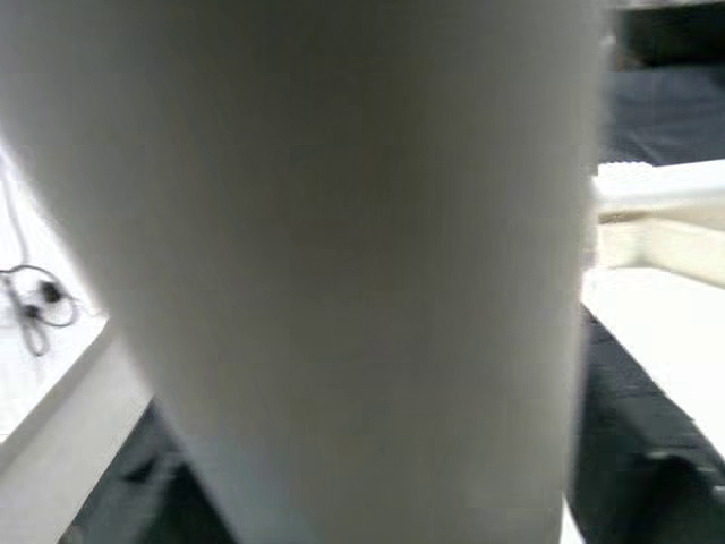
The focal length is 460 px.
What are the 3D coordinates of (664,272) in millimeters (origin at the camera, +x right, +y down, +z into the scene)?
(175, 4, 263)

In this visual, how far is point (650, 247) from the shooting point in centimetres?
28.3

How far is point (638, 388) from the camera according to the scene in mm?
61

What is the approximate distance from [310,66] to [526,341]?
0.036 meters

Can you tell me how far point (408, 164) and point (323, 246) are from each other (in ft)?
0.038

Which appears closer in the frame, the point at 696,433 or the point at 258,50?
the point at 258,50

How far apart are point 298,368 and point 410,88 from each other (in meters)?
0.030

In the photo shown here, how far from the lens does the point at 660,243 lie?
0.283m

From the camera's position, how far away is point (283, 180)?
44 mm

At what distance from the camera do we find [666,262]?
276 millimetres

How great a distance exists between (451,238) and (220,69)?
2.7 centimetres

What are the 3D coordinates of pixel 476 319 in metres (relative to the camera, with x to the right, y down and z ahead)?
(0.012, 0.006, 0.048)

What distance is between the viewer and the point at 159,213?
4.6cm

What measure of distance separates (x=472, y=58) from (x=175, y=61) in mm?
27

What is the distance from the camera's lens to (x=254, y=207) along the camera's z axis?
1.75 inches

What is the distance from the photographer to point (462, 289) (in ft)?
0.154

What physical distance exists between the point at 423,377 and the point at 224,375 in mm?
22

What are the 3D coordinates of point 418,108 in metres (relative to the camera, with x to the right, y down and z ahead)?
(0.005, -0.014, 0.042)

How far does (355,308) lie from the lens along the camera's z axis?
0.047m
